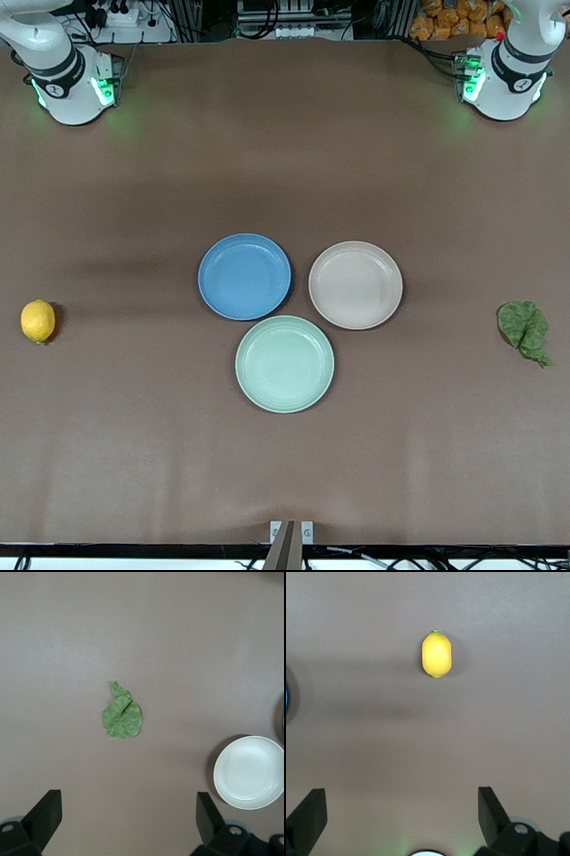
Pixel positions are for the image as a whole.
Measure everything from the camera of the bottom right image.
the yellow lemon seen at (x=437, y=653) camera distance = 0.472 metres
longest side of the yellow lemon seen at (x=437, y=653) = 0.092 metres
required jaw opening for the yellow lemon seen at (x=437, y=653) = 0.057 metres
